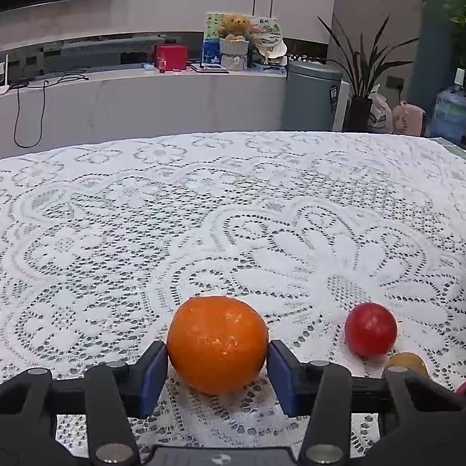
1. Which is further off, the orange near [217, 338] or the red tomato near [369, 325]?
The red tomato.
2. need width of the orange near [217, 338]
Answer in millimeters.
41 mm.
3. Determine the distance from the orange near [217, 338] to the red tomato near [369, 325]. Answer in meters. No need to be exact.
0.09 m.
